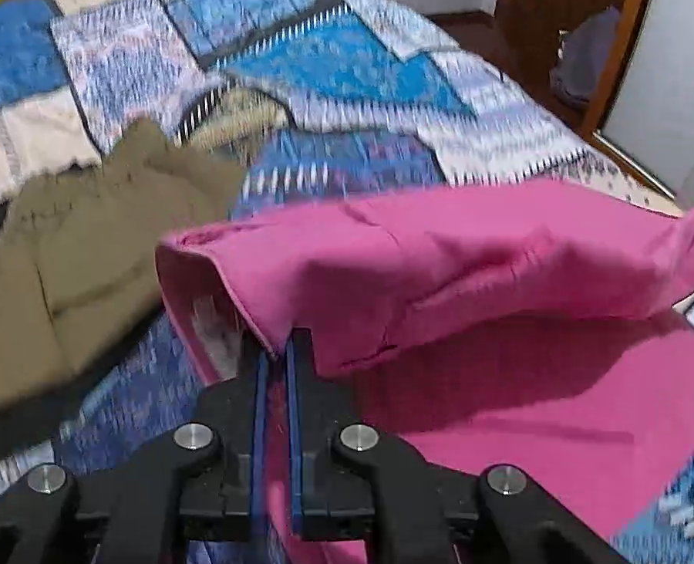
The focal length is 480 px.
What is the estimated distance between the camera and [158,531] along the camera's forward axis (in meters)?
0.057

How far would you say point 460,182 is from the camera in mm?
401

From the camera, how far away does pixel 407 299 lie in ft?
0.414

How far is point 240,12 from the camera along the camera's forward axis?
1.877ft

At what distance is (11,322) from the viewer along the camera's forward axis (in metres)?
0.278

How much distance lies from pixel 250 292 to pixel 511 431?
136 mm

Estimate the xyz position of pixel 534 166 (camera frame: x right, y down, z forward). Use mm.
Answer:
(199, -114, 459)

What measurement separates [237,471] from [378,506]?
24 mm

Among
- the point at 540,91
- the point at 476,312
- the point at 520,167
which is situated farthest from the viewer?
the point at 540,91

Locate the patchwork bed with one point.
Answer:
[315, 75]

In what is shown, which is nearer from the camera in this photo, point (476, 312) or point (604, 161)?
point (476, 312)

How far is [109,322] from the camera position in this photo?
28.6cm

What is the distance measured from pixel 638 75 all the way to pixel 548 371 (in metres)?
1.430

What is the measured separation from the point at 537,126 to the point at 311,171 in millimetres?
334

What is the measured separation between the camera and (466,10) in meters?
2.133

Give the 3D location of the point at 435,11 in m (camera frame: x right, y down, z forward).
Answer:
(0.474, -1.292, 2.024)

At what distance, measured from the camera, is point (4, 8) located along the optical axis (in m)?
0.477

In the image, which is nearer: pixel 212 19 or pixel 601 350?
pixel 601 350
